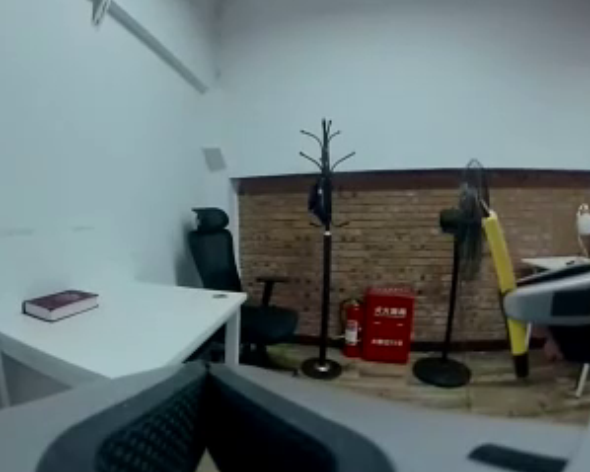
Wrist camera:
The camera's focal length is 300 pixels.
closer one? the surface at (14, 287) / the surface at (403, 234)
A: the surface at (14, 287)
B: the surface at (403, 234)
A
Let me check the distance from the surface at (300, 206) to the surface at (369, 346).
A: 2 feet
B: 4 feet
B
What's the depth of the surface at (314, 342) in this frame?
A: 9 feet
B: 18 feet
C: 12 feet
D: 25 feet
A
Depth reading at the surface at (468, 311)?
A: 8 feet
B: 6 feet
A
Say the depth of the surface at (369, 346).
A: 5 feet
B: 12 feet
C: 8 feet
C
